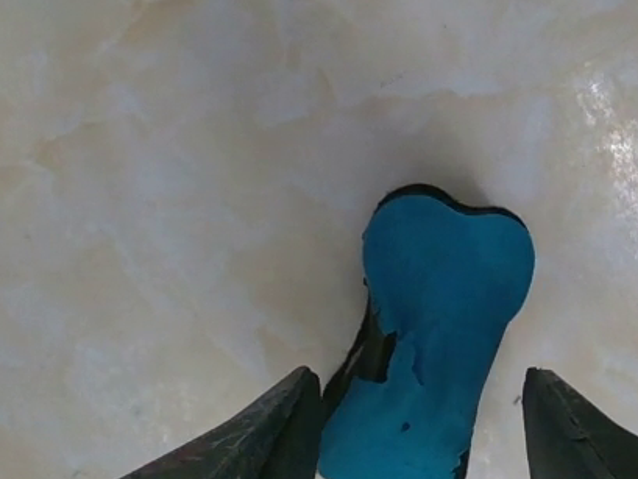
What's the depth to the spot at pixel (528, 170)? The spot at pixel (528, 170) sits about 15.4 centimeters away.
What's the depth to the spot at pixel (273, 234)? The spot at pixel (273, 234) sits about 16.8 centimeters away.
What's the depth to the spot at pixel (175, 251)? The spot at pixel (175, 251) sits about 17.3 centimeters away.
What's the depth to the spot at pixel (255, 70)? The spot at pixel (255, 70) sits about 15.9 centimeters away.
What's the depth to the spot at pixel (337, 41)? The spot at pixel (337, 41) sits about 15.5 centimeters away.
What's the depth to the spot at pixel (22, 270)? The spot at pixel (22, 270) sits about 18.0 centimeters away.
